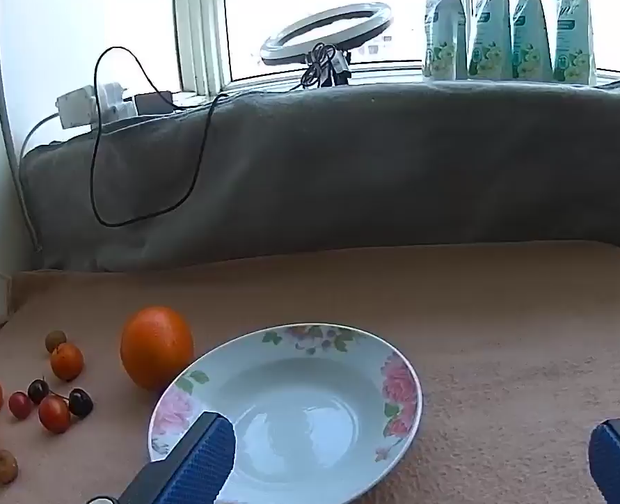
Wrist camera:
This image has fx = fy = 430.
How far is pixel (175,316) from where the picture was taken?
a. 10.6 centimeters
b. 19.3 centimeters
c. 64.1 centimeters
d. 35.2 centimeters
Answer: d
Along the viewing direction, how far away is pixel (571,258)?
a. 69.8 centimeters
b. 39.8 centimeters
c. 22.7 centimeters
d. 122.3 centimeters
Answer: b
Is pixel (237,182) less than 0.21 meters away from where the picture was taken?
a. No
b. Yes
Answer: a
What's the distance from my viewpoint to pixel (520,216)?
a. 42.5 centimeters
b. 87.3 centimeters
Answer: a
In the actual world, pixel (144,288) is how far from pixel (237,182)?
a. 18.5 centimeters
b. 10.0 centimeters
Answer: a
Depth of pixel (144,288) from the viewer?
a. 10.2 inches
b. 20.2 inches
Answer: b
